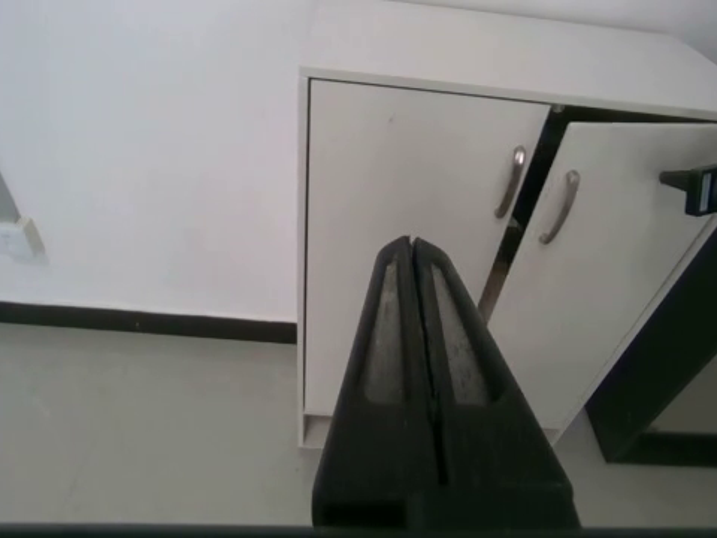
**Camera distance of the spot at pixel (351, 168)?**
541 millimetres, roughly.

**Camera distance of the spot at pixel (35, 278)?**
1075 millimetres, roughly.

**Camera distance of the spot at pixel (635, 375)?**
948 millimetres, roughly.

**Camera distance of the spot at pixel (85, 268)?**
1047 millimetres, roughly.

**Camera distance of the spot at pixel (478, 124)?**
510 millimetres, roughly.

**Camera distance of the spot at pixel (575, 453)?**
1066 millimetres, roughly.

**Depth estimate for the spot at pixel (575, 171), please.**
Looks like 550 millimetres.

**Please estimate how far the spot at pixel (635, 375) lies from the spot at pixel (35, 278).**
It's about 1262 millimetres.

